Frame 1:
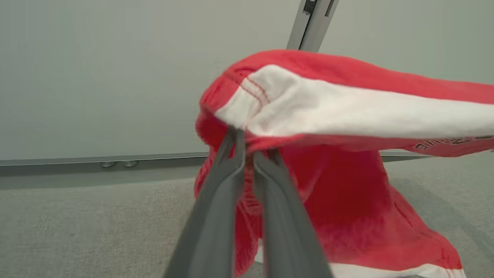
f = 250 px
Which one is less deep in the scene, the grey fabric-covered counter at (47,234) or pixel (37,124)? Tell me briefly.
The grey fabric-covered counter at (47,234), it seems.
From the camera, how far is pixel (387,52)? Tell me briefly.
Estimated at 525 millimeters.
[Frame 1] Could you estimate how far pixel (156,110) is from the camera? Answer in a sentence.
Pixel (156,110) sits about 519 millimeters away.
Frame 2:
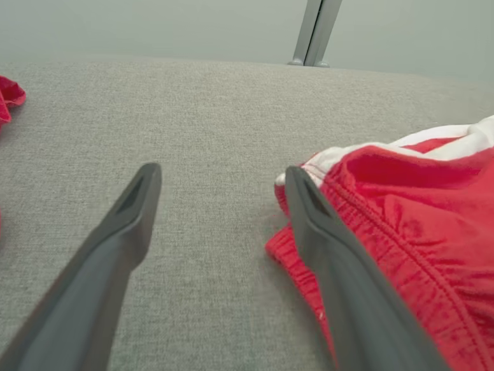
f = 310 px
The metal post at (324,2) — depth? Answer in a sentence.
It's roughly 654 millimeters from the lens.
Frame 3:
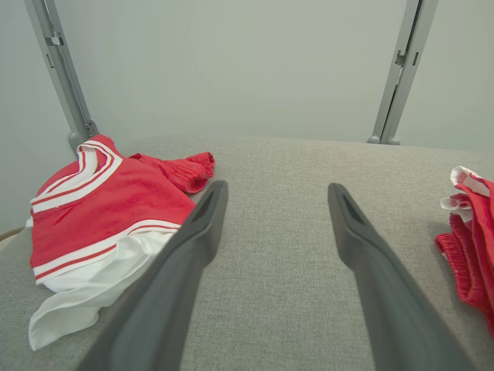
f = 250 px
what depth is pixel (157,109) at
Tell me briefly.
Looks like 842 millimeters.
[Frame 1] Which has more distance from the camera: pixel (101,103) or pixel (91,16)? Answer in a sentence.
Pixel (101,103) is farther.
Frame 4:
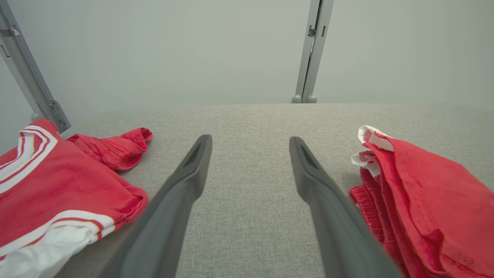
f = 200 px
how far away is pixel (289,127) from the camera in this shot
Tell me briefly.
349 millimeters or so.
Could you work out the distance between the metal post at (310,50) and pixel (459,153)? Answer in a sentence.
It's about 538 millimeters.
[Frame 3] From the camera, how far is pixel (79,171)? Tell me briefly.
Close to 335 millimeters.
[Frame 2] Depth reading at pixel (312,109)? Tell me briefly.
Roughly 294 millimeters.
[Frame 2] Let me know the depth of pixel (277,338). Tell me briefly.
149 millimeters, roughly.
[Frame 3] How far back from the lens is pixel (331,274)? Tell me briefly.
229 millimeters, roughly.
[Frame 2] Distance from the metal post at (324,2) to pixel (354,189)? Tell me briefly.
Approximately 639 millimeters.
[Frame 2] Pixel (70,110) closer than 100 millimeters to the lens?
no
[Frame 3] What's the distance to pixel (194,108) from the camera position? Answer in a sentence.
It's roughly 821 millimeters from the lens.
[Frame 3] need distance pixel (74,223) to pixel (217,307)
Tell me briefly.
Looks like 166 millimeters.
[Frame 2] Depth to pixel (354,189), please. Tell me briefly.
Close to 165 millimeters.
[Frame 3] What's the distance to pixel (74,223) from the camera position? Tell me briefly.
Roughly 259 millimeters from the viewpoint.
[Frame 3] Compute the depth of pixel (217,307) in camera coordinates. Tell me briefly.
Approximately 212 millimeters.
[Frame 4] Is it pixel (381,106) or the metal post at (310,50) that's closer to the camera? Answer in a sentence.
Pixel (381,106) is nearer the lens.
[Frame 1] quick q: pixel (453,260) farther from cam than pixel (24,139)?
no
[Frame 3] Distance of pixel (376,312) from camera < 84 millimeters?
yes
